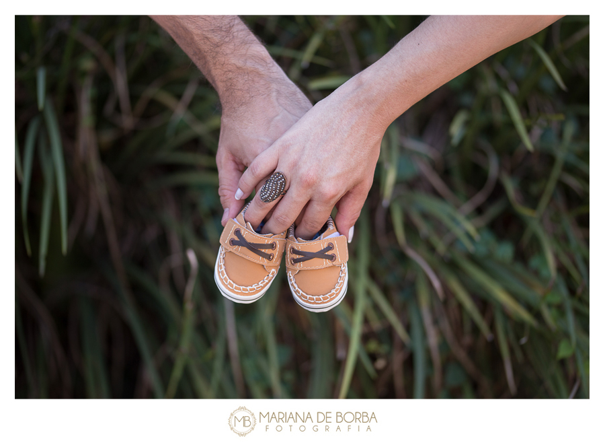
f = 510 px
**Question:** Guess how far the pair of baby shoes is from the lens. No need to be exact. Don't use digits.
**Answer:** forty-five centimetres

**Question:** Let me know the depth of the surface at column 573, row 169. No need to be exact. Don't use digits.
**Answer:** sixty-seven centimetres

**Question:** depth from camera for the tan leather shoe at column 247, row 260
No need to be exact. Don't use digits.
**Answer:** forty-six centimetres

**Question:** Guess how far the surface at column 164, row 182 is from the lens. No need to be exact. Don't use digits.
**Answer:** sixty-eight centimetres

